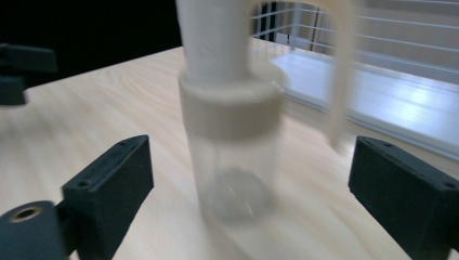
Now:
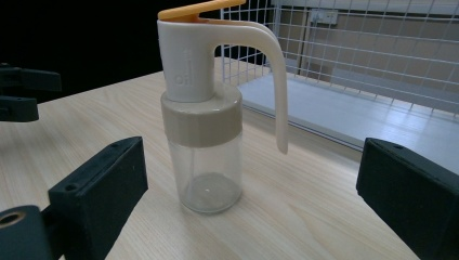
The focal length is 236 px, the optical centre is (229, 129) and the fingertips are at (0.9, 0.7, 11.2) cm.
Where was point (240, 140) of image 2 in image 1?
[274, 131]
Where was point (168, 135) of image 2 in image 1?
[187, 125]
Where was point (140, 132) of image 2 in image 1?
[149, 120]
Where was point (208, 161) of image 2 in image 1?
[235, 158]
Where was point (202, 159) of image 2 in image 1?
[229, 155]
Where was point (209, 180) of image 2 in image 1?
[235, 181]
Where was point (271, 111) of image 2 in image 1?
[298, 94]
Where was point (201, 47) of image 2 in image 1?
[235, 6]
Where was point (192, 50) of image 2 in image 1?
[223, 10]
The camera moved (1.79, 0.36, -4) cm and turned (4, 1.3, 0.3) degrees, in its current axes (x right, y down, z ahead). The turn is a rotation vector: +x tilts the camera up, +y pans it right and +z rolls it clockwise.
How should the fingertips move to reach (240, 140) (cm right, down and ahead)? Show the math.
Match in image 1: (274, 131)
Lens distortion: small
With the camera's turn undone = (274, 131) rotated by (-4, -1.3, -0.3) degrees = (269, 147)
Shift in x = 269 - 240 = 29 px
Pixels from centre = 269 - 229 = 40 px
Depth = (focal length × move right - pixels from centre × move ahead) / shift = (236 × 1.79 - 40 × (-4)) / 29 = (422.44 - (-160)) / 29 = 582.44 / 29 = 20.1 cm
Right of the camera = (x - centre x) × depth / focal length = (240 - 229) × 20.1 / 236 = 0.9 cm
Down from the camera = (y - centre y) × depth / focal length = (140 - 129) × 20.1 / 236 = 0.9 cm
From the fingertips = (right, down, depth) - fingertips = (0.9, 0.9, 20.1) - (0.9, 0.7, 11.2) = (0.0, 0.2, 8.9) cm
Between the fingers? no
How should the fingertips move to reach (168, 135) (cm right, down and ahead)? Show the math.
Match in image 1: (187, 125)
Lens distortion: small
With the camera's turn undone = (187, 125) rotated by (-4, -1.3, -0.3) degrees = (181, 142)
Shift in x = 181 - 168 = 13 px
Pixels from centre = 181 - 229 = -48 px
Depth = (focal length × move right - pixels from centre × move ahead) / shift = (236 × 1.79 - (-48) × (-4)) / 13 = (422.44 - 192) / 13 = 230.44 / 13 = 17.7 cm
Right of the camera = (x - centre x) × depth / focal length = (168 - 229) × 17.7 / 236 = -4.6 cm
Down from the camera = (y - centre y) × depth / focal length = (135 - 129) × 17.7 / 236 = 0.4 cm
From the fingertips = (right, down, depth) - fingertips = (-4.6, 0.4, 17.7) - (0.9, 0.7, 11.2) = (-5.5, -0.3, 6.5) cm
Between the fingers? no
